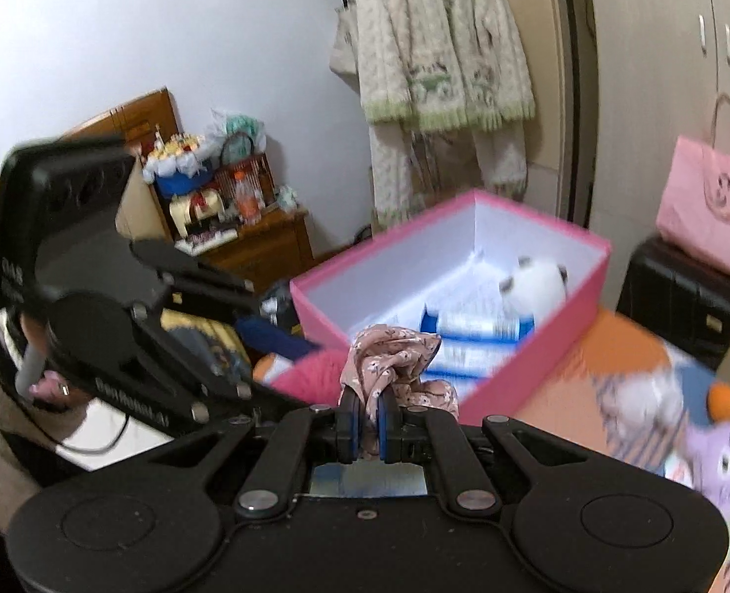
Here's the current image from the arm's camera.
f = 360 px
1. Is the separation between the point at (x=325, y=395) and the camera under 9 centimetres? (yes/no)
no
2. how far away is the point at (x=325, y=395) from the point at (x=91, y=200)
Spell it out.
sixteen centimetres
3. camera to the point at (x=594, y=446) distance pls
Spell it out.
twenty-seven centimetres
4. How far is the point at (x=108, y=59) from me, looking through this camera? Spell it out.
eighty-eight centimetres
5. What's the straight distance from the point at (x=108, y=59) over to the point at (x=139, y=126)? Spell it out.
thirty-two centimetres
